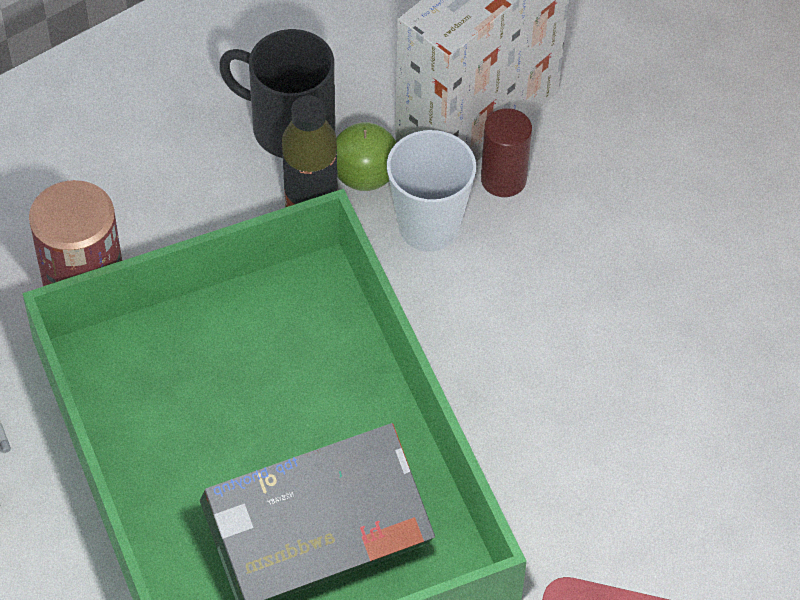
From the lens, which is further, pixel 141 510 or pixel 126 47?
pixel 126 47

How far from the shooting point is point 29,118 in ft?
7.177

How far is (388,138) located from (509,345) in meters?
0.227

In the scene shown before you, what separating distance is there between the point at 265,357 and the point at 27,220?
27.0cm

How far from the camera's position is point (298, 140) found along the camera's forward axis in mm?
2025

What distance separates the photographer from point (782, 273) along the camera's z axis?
6.897 feet

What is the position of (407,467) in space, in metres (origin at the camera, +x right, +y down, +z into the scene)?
(0.006, 0.138, 1.890)

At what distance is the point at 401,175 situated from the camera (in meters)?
2.088

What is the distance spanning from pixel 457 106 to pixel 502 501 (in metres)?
0.359

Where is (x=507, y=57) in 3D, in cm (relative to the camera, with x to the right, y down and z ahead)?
(9.7, -21.9, 207.4)

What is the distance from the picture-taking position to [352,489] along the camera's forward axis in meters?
1.878

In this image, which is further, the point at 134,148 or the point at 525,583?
the point at 134,148

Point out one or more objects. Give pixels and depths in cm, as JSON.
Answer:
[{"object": "cylinder", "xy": [506, 152], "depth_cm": 208.5}, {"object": "box", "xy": [475, 63], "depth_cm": 203.0}]

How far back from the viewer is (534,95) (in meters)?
2.174

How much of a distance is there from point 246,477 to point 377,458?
109 mm

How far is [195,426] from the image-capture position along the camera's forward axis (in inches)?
78.83

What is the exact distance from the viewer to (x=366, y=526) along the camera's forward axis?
187.3cm

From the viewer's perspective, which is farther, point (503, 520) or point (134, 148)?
point (134, 148)
